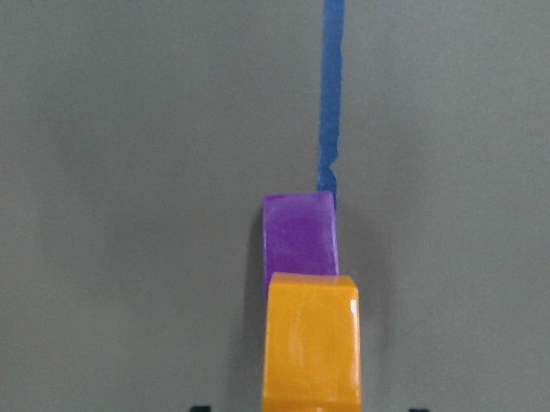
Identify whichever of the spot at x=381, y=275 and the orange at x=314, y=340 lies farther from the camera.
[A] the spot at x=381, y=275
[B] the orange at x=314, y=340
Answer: A
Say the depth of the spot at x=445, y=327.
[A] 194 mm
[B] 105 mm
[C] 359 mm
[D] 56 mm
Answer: A
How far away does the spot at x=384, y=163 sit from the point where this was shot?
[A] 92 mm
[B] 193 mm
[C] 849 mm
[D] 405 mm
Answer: B
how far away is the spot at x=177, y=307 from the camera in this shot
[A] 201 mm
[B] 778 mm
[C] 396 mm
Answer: A
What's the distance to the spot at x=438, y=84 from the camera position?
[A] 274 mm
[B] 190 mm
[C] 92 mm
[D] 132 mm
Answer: B
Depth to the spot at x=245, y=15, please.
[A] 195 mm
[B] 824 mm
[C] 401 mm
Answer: A
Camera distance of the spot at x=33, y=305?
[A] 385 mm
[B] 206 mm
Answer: B
